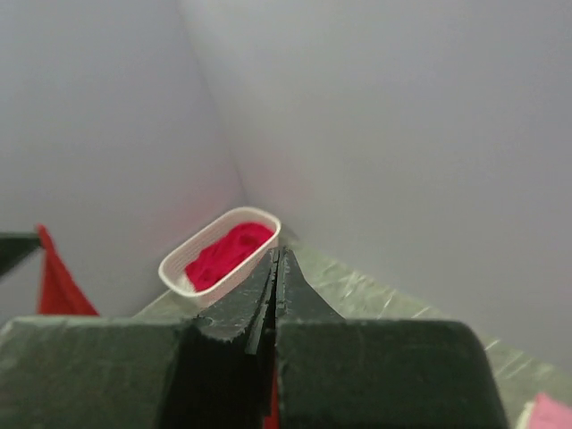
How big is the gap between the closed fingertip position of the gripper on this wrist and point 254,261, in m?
0.854

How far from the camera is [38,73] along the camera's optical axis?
721mm

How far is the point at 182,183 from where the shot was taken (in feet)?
3.395

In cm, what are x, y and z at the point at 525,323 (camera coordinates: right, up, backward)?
(44.3, -21.2, -66.3)

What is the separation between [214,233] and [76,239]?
1.302ft

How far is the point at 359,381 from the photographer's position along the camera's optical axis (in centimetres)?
3.0

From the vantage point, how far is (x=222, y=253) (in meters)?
1.082

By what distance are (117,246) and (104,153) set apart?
0.255 metres

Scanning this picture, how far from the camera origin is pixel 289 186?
992 mm

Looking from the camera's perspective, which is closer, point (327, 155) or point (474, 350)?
point (474, 350)

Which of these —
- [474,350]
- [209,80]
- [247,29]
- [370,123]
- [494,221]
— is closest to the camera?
[474,350]

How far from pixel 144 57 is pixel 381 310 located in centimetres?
84.5

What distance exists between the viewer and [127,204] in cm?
93.5

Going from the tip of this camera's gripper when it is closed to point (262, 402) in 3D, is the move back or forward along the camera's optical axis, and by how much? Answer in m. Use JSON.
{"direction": "back", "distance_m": 0.078}

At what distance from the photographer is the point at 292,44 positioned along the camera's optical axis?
2.291 feet

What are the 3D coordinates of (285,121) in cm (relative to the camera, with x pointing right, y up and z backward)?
(-1.8, 21.9, -84.7)

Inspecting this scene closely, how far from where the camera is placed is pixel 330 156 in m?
0.802

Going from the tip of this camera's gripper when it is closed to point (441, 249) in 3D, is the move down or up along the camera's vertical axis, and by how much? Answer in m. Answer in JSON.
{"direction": "down", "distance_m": 0.057}

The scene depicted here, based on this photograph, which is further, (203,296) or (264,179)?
(264,179)

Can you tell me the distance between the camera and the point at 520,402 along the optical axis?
63.0 centimetres

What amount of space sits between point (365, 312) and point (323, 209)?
0.281m

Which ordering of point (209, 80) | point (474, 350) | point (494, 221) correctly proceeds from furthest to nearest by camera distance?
1. point (209, 80)
2. point (494, 221)
3. point (474, 350)

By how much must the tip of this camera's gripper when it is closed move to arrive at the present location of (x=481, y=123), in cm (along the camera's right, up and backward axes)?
(28.7, 15.2, -37.3)

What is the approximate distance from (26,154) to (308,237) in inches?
28.59

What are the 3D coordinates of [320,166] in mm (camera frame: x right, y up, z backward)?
(66, 111, -847)

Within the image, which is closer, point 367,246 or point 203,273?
point 367,246

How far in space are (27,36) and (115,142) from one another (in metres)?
0.264
